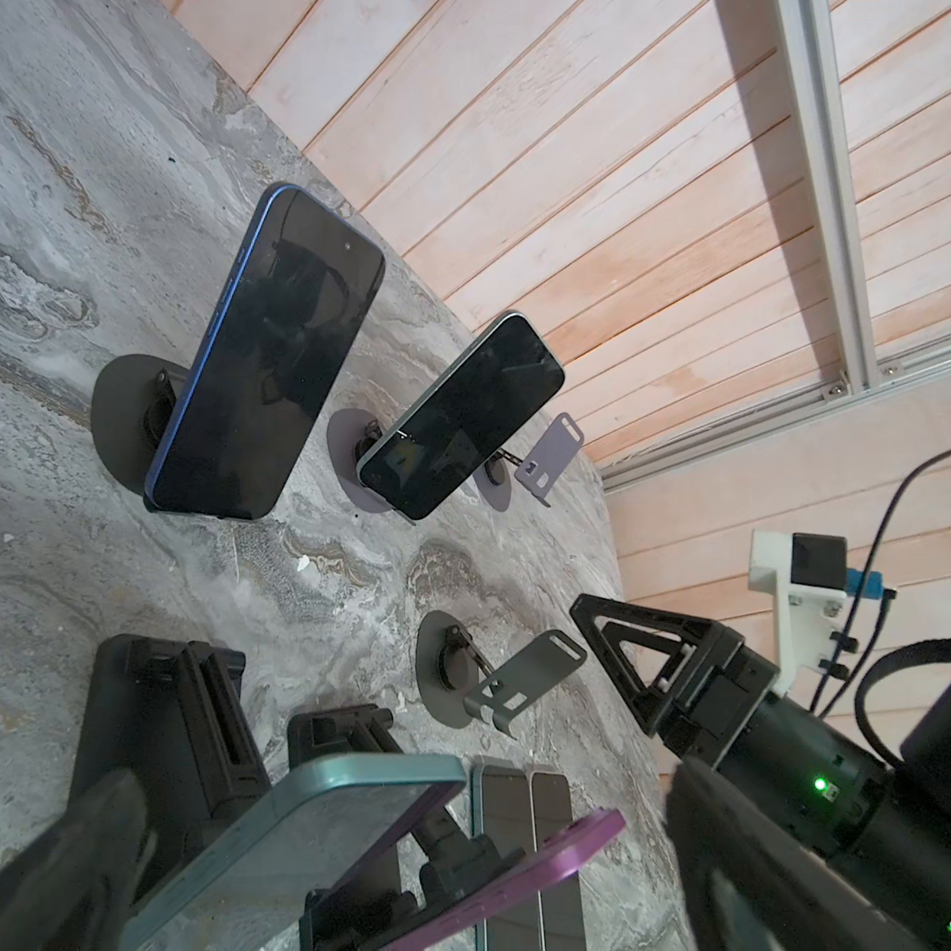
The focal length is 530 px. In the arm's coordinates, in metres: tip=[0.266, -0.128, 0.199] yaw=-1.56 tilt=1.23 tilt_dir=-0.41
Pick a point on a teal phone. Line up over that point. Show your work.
Teal phone: at (301, 839)
Spot straight below the gripper: (31, 822)
Gap right in the picture ≈ 0.029 m
Gap up in the picture ≈ -0.006 m
Picture right, in the arm's axes = (cos(yaw), sin(yaw)) = (cos(-1.56), sin(-1.56)) = (0.011, -1.000)
Picture up, in the arm's axes = (-sin(yaw), cos(yaw)) = (1.000, 0.011)
Move = gap right × picture right + gap up × picture up = 0.029 × (0.011, -1.000) + (-0.006) × (1.000, 0.011) = (-0.006, -0.029) m
Target = tip + move = (0.266, -0.128) + (-0.006, -0.029) = (0.260, -0.157) m
Distance to move = √((-0.006)² + (-0.029)²) = 0.030 m
Already lined up (within 0.02 m)? 0.030 ≥ 0.02, so no
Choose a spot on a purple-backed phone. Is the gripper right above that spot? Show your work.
Purple-backed phone: at (559, 861)
Spot straight below the gripper: (31, 822)
Gap right in the picture ≈ 0.131 m
Gap up in the picture ≈ -0.012 m
Picture right, in the arm's axes = (cos(yaw), sin(yaw)) = (cos(-1.56), sin(-1.56)) = (0.011, -1.000)
Picture up, in the arm's axes = (-sin(yaw), cos(yaw)) = (1.000, 0.011)
Move = gap right × picture right + gap up × picture up = 0.131 × (0.011, -1.000) + (-0.012) × (1.000, 0.011) = (-0.011, -0.131) m
Target = tip + move = (0.266, -0.128) + (-0.011, -0.131) = (0.255, -0.259) m
Distance to move = √((-0.011)² + (-0.131)²) = 0.131 m
Lined up (within 0.02 m)? 0.131 ≥ 0.02, so no
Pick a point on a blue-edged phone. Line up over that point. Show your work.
Blue-edged phone: at (268, 353)
Spot straight below the gripper: (31, 822)
Gap right in the picture ≈ 0.007 m
Gap up in the picture ≈ 0.165 m
Picture right, in the arm's axes = (cos(yaw), sin(yaw)) = (cos(-1.56), sin(-1.56)) = (0.011, -1.000)
Picture up, in the arm's axes = (-sin(yaw), cos(yaw)) = (1.000, 0.011)
Move = gap right × picture right + gap up × picture up = 0.007 × (0.011, -1.000) + 0.165 × (1.000, 0.011) = (0.165, -0.005) m
Target = tip + move = (0.266, -0.128) + (0.165, -0.005) = (0.431, -0.133) m
Distance to move = √(0.165² + (-0.005)²) = 0.165 m
Already lined up (within 0.02 m)? 0.165 ≥ 0.02, so no
